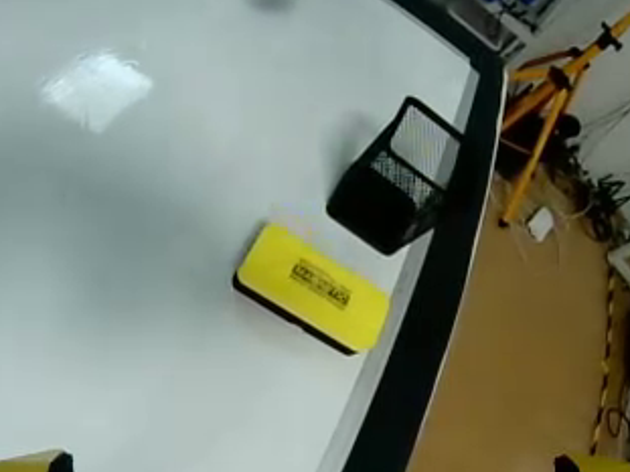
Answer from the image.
- What does the eraser measure lengthwise? [cm] Digits only.
= 11.1
